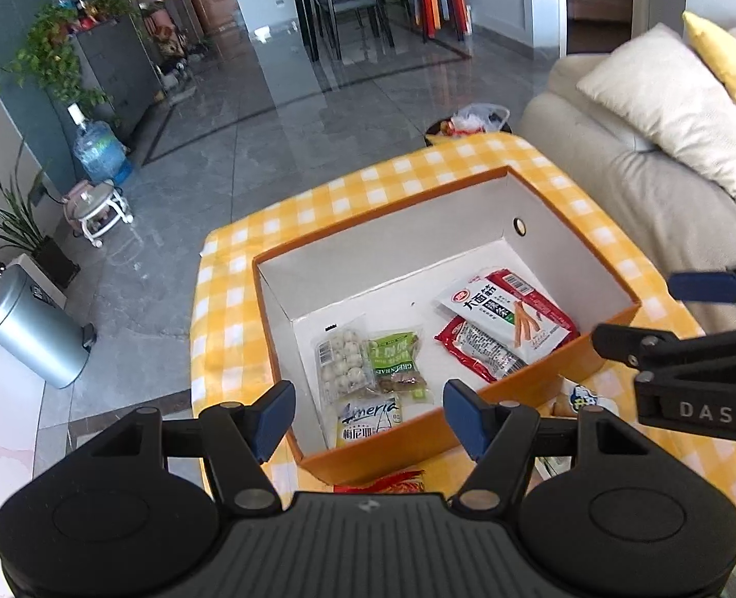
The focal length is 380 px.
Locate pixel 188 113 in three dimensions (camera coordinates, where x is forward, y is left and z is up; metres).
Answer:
(2.231, 1.244, 1.279)

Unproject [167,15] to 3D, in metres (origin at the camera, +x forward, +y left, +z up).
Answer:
(3.192, 2.405, 3.391)

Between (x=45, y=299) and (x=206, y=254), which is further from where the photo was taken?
(x=45, y=299)

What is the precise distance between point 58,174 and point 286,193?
1536mm

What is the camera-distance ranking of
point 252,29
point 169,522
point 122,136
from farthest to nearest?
point 252,29
point 122,136
point 169,522

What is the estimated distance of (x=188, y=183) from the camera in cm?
156.0

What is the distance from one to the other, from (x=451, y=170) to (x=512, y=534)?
1.881 ft

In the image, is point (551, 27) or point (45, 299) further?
point (551, 27)

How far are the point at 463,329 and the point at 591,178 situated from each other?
1.599 ft

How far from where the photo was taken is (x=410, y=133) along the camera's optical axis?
143.7cm

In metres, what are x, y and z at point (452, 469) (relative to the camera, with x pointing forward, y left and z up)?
(0.312, -0.075, -0.151)

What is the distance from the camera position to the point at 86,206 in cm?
135.0

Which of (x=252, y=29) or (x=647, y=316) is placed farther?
(x=252, y=29)

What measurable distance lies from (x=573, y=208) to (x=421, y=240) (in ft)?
0.801

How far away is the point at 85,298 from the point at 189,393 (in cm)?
79.1

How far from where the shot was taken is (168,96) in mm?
2743

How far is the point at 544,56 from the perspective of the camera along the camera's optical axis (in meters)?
1.772

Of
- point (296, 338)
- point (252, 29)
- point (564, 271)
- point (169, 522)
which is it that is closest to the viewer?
point (169, 522)

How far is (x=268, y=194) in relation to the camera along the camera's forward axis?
135.1 centimetres

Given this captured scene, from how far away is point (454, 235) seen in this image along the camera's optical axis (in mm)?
428

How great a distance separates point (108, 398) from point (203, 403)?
0.789m

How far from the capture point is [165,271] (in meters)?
1.197

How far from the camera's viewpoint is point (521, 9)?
63.60 inches
